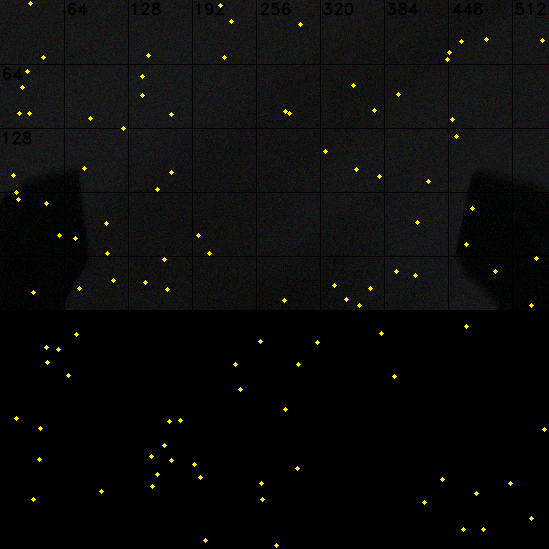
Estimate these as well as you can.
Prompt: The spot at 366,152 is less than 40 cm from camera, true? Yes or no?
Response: Yes.

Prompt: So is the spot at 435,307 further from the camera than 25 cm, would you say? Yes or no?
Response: No.

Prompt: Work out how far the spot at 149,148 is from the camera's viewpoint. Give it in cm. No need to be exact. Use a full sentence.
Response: Along the camera's viewing axis, the spot at 149,148 is 15 cm out.

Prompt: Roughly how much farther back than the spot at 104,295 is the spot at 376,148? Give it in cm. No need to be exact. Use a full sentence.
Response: The difference in camera distance, the spot at 376,148 minus the spot at 104,295, is 2 cm.

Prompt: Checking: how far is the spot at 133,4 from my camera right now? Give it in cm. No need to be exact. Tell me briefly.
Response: The spot at 133,4 sits 17 cm from the camera.

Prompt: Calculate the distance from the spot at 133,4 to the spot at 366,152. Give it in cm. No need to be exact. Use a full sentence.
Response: The actual distance between the spot at 133,4 and the spot at 366,152 is close to 12 cm.

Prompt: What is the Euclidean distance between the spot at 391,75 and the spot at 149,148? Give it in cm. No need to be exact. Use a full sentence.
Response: Measured point to point, the spot at 391,75 and the spot at 149,148 are 10 cm apart.

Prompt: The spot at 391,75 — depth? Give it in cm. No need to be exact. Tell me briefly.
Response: The spot at 391,75 sits 16 cm from the camera.

